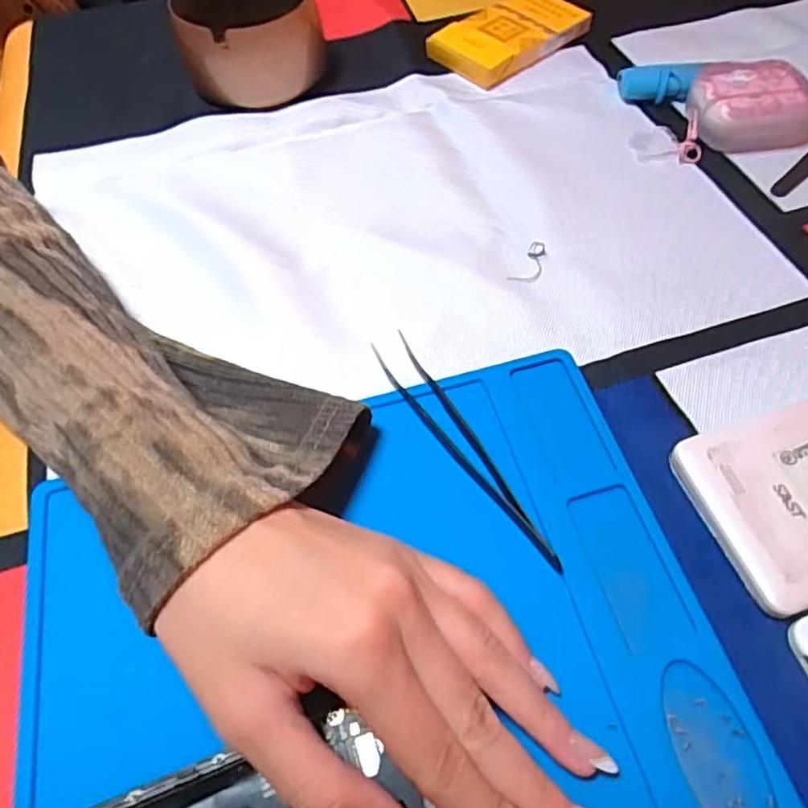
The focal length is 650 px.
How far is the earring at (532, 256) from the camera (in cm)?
32.2
